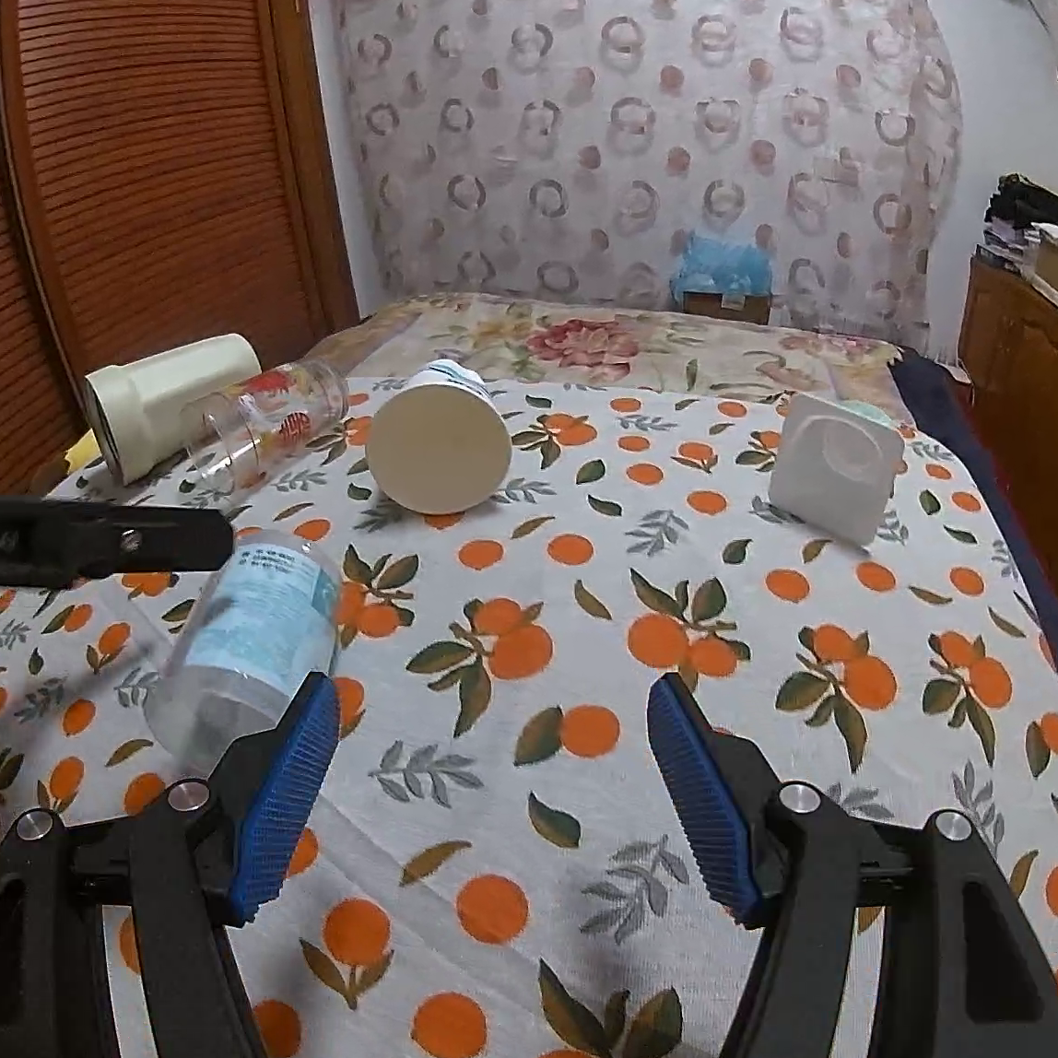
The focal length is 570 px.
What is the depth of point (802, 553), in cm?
24.0
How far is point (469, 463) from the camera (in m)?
0.277
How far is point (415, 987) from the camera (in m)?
0.121
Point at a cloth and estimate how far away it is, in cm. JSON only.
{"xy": [494, 870], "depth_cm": 14.9}
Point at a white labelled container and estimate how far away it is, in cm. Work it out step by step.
Position in the image: (438, 450)
Endpoints: (382, 490), (493, 403)
Span in pixels = √((493 − 382)² + (490 − 403)²) = 141 px
Actual span ≈ 7.1 cm
Depth = focal length × actual span ÷ span in pixels = 570 × 7.1 ÷ 141 = 28.7 cm
